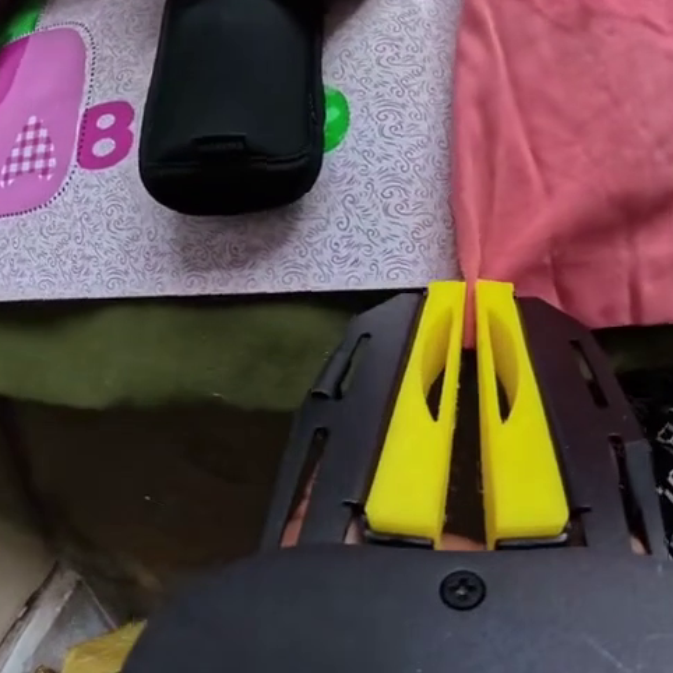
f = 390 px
<question>What's the range from the camera to the spot at (490, 63), in cm?</question>
<answer>That's 12.7 cm.</answer>
<question>What's the camera depth reading for the spot at (387, 624), in cm?</question>
<answer>Roughly 4.8 cm.</answer>
<question>I need the actual distance from the spot at (525, 627) to the spot at (542, 493), not the on-screen one. In cm, please.</question>
<answer>Close to 2.7 cm.</answer>
<question>Which lies at a shorter distance from the camera: the spot at (525, 627) or the spot at (486, 164)?</question>
<answer>Closer: the spot at (525, 627)</answer>
